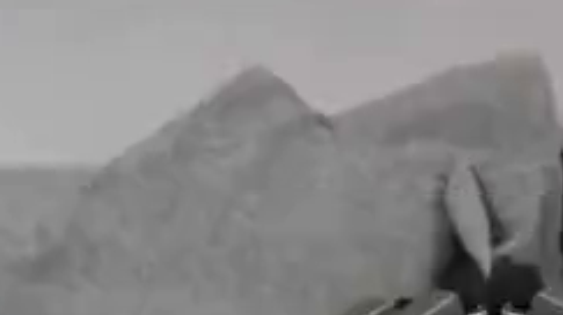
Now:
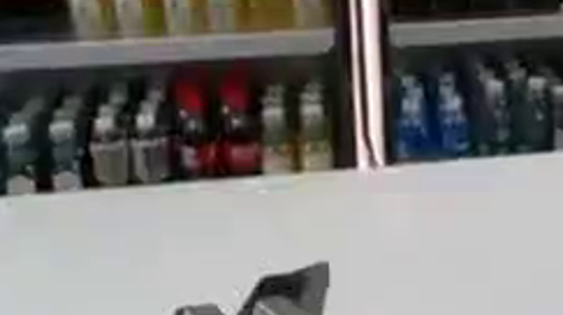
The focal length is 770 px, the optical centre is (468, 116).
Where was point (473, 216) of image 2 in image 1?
out of view
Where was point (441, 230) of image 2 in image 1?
out of view
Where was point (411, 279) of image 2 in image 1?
[537, 30]
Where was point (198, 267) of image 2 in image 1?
out of view
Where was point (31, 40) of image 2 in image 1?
out of view
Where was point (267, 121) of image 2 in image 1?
out of view
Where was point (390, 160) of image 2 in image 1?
out of view
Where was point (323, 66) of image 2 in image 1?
out of view
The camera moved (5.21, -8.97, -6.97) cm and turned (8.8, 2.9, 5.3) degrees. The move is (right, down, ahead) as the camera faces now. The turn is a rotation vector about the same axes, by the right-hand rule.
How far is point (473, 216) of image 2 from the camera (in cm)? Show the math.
In image 1: out of view, so can't triangulate
Depth by eye ~ 57.9 cm
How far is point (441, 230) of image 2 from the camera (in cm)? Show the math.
In image 1: out of view, so can't triangulate
Depth by eye ~ 55.9 cm
